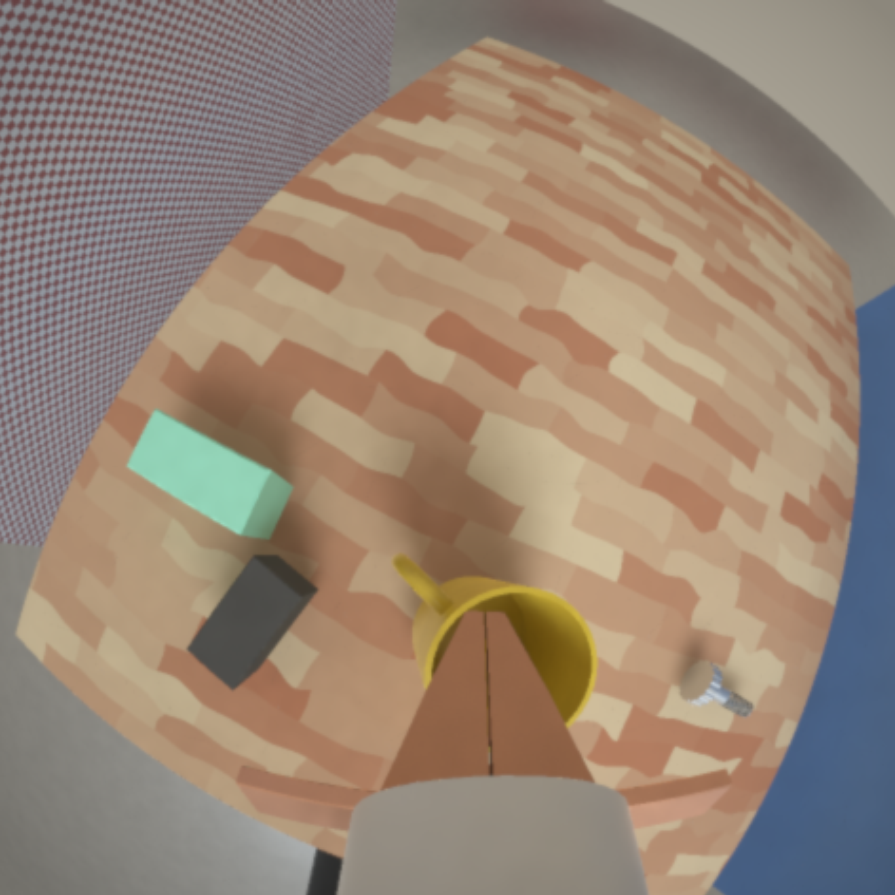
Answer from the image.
> How far is the bolt from my fingertips?
A: 42.1 centimeters
B: 70.1 centimeters
C: 15.2 centimeters
D: 25.3 centimeters
D
> Tell me how to nudge the arm so it's aiming right at the block near column 209, row 476.
A: left by 15.7 centimeters; up by 1.9 centimeters
B: right by 15.7 centimeters; up by 1.9 centimeters
A
> How far off are the gripper fingertips from the spot at pixel column 690, row 637?
A: 38.6 centimeters
B: 26.6 centimeters
B
> The block near column 209, row 476 — how far ahead of the fingertips along the approach axis?
A: 14.4 centimeters
B: 8.1 centimeters
B
> Tell me how the hand must move, in its own frame, to be at the block near column 251, row 618.
A: left by 13.0 centimeters; down by 5.3 centimeters; forward by 4.4 centimeters
B: left by 13.0 centimeters; up by 5.3 centimeters; forward by 4.4 centimeters
C: right by 13.0 centimeters; down by 5.3 centimeters; forward by 4.4 centimeters
D: right by 13.0 centimeters; up by 5.3 centimeters; forward by 4.4 centimeters
A
